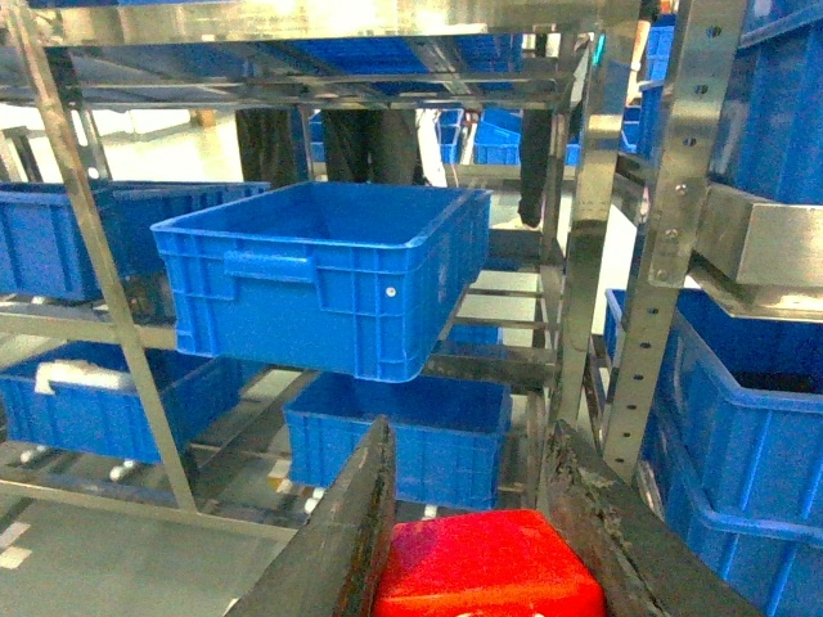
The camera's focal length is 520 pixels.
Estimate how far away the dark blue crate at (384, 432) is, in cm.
99.4
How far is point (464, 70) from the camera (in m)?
0.82
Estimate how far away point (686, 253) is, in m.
0.60
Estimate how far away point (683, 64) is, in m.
0.51
